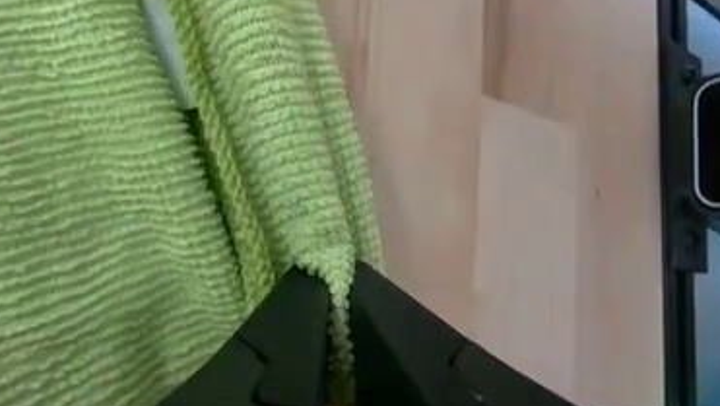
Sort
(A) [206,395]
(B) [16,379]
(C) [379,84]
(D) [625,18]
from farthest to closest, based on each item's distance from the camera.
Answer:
(D) [625,18]
(C) [379,84]
(B) [16,379]
(A) [206,395]

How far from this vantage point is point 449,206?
162mm

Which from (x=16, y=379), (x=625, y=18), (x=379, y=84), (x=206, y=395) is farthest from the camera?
(x=625, y=18)

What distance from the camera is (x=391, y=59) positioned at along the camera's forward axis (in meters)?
0.151

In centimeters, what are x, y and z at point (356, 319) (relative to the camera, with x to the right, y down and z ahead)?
(-0.1, 1.6, 8.9)

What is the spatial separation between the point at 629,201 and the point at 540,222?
5.0 centimetres

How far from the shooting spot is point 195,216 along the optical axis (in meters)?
0.109

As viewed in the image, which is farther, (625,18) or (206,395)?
(625,18)

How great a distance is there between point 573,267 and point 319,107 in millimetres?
111

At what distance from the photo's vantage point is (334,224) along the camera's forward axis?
107 mm

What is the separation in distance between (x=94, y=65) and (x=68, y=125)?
11mm

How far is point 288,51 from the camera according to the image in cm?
10.8

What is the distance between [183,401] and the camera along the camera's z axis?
60 millimetres

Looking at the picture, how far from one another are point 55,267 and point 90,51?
0.036m

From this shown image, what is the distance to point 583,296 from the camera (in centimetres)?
19.8

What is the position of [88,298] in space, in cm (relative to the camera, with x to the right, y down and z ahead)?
(-4.4, 1.5, 9.7)

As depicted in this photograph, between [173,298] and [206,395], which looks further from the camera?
[173,298]

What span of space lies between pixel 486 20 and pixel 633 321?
111 millimetres

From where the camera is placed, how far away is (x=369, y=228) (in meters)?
0.118

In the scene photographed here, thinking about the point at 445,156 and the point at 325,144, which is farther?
the point at 445,156

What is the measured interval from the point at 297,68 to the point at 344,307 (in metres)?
0.043

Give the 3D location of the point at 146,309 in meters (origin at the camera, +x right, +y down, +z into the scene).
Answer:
(-0.036, 0.018, 0.103)

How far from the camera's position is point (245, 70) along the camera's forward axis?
0.105 meters
